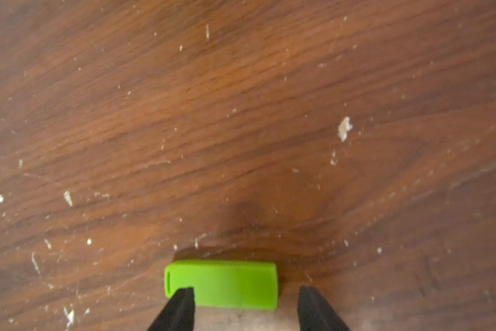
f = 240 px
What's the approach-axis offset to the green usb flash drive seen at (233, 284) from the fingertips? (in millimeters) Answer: 17 mm more.
